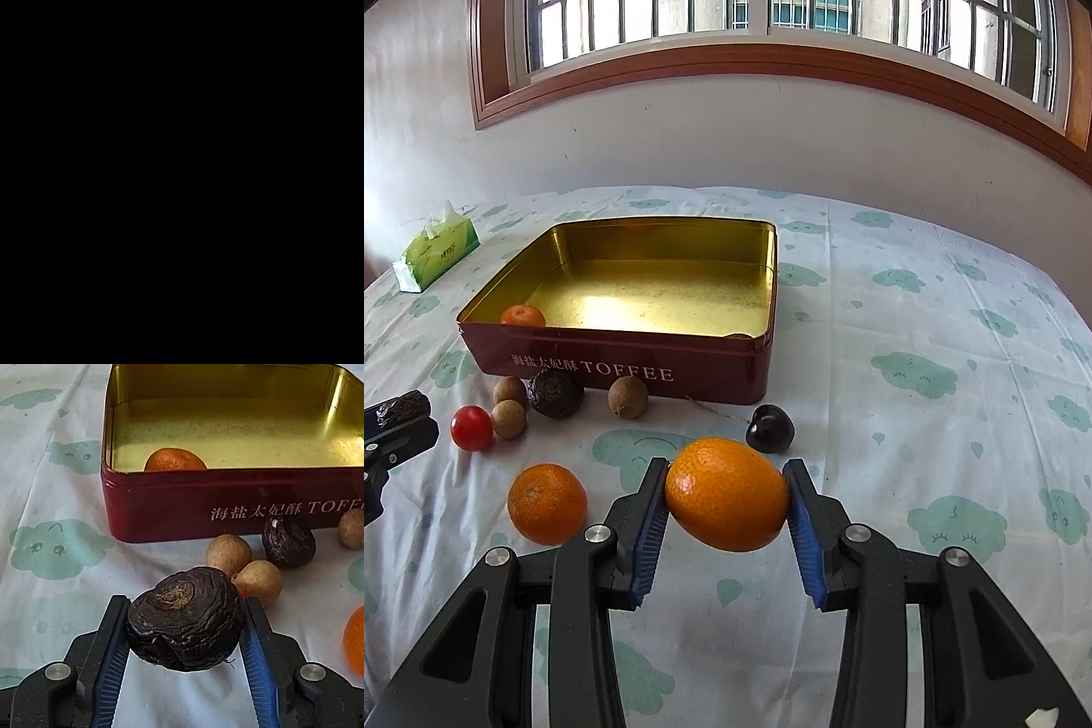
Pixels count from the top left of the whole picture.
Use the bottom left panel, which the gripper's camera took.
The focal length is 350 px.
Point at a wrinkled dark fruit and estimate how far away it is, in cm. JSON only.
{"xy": [185, 621], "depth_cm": 10.0}
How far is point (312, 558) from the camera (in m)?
0.19
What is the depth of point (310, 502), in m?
0.20
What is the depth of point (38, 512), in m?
0.22
